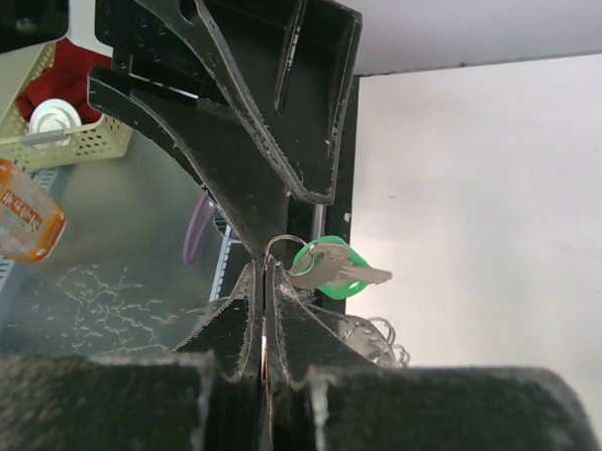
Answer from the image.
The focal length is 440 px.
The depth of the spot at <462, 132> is 59.6 cm.
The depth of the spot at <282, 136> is 14.6 cm.
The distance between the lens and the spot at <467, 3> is 63.8 cm.
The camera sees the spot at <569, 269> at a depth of 47.3 cm.
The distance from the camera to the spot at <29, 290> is 58.9 cm.
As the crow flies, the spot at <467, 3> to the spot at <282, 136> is 62.1 cm.
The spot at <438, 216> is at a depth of 53.6 cm.
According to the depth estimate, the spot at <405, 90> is 65.8 cm from the camera.
